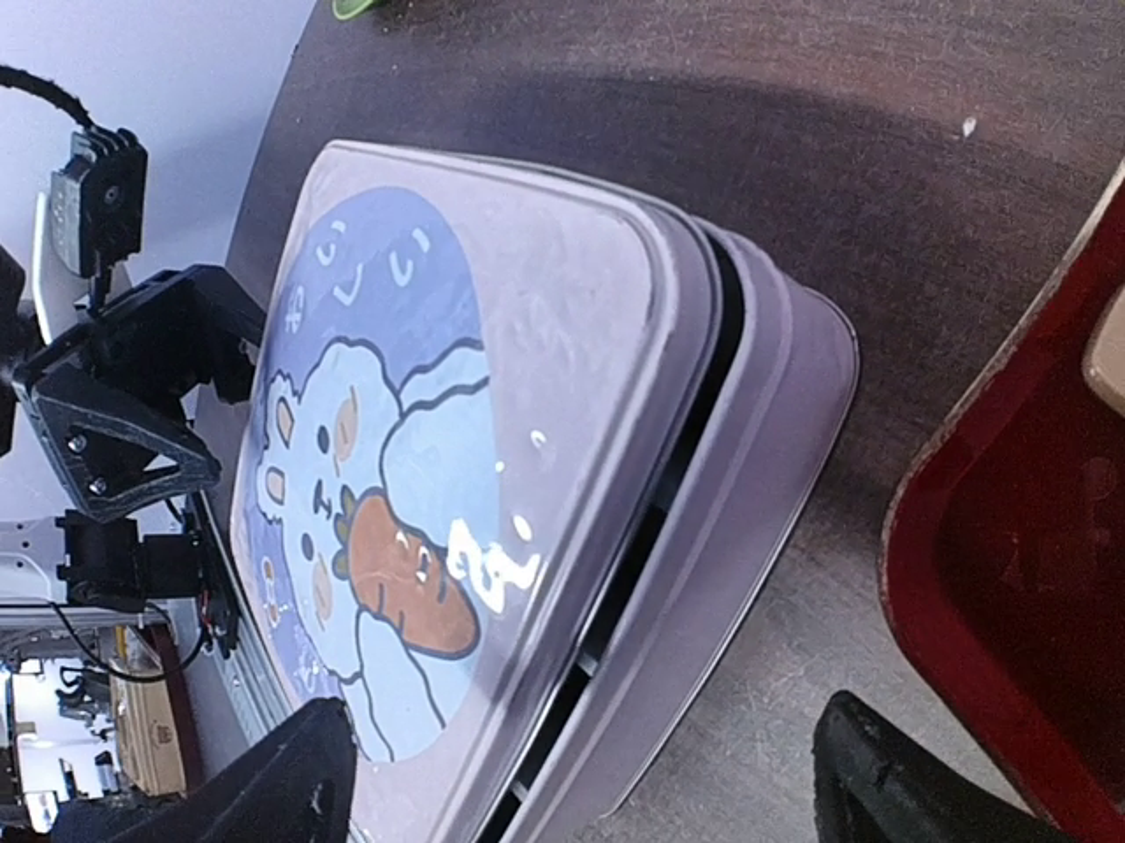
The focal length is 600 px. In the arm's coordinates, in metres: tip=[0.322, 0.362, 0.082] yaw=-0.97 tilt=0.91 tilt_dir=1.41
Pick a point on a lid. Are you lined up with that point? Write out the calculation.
Lid: at (486, 350)
Where the gripper would land if lowered vertically: (757, 655)
Error right in the image ≈ -0.014 m
Error up in the image ≈ 0.069 m
Image right, in the arm's axes = (cos(yaw), sin(yaw)) = (cos(-0.97), sin(-0.97)) = (0.565, -0.825)
Image up, in the arm's axes = (-sin(yaw), cos(yaw)) = (0.825, 0.565)
Move = error right × image right + error up × image up = -0.014 × (0.565, -0.825) + 0.069 × (0.825, 0.565) = (0.049, 0.051) m
Target = tip + move = (0.322, 0.362) + (0.049, 0.051) = (0.371, 0.413) m
Distance to move = √(0.049² + 0.051²) = 0.071 m
Lined up (within 0.02 m)? 0.071 ≥ 0.02, so no
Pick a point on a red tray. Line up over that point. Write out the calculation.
Red tray: at (1006, 525)
Where the gripper would land if lowered vertically: (757, 655)
Error right in the image ≈ 0.063 m
Error up in the image ≈ 0.031 m
Image right, in the arm's axes = (cos(yaw), sin(yaw)) = (cos(-0.97), sin(-0.97)) = (0.565, -0.825)
Image up, in the arm's axes = (-sin(yaw), cos(yaw)) = (0.825, 0.565)
Move = error right × image right + error up × image up = 0.063 × (0.565, -0.825) + 0.031 × (0.825, 0.565) = (0.061, -0.034) m
Target = tip + move = (0.322, 0.362) + (0.061, -0.034) = (0.383, 0.328) m
Distance to move = √(0.061² + (-0.034)²) = 0.070 m
Lined up before the move (within 0.02 m)? 0.070 ≥ 0.02, so no
